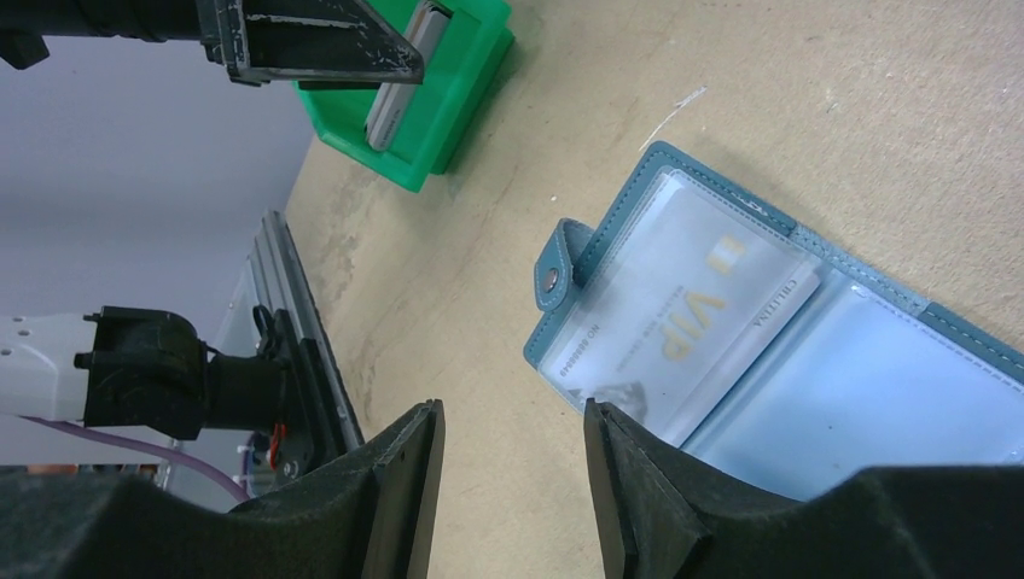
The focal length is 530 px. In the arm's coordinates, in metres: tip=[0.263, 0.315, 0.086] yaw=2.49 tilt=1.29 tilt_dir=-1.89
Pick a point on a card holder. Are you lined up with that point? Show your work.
Card holder: pixel (777, 358)
Spot straight below the gripper: (664, 409)
Error right in the image ≈ 0.048 m
Error up in the image ≈ 0.010 m
Image right, in the arm's axes = (cos(yaw), sin(yaw)) = (cos(2.49), sin(2.49)) = (-0.795, 0.606)
Image up, in the arm's axes = (-sin(yaw), cos(yaw)) = (-0.606, -0.795)
Move = error right × image right + error up × image up = 0.048 × (-0.795, 0.606) + 0.010 × (-0.606, -0.795) = (-0.044, 0.021) m
New position = tip + move = (0.263, 0.315) + (-0.044, 0.021) = (0.219, 0.336) m
Length of the move = √((-0.044)² + 0.021²) = 0.049 m
Lined up (within 0.02 m)? 0.049 ≥ 0.02, so no
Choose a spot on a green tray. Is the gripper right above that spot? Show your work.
Green tray: pixel (475, 45)
Spot straight below the gripper: (664, 409)
Error right in the image ≈ -0.075 m
Error up in the image ≈ 0.201 m
Image right, in the arm's axes = (cos(yaw), sin(yaw)) = (cos(2.49), sin(2.49)) = (-0.795, 0.606)
Image up, in the arm's axes = (-sin(yaw), cos(yaw)) = (-0.606, -0.795)
Move = error right × image right + error up × image up = -0.075 × (-0.795, 0.606) + 0.201 × (-0.606, -0.795) = (-0.062, -0.205) m
New position = tip + move = (0.263, 0.315) + (-0.062, -0.205) = (0.201, 0.110) m
Length of the move = √((-0.062)² + (-0.205)²) = 0.214 m
Lined up (within 0.02 m)? 0.214 ≥ 0.02, so no
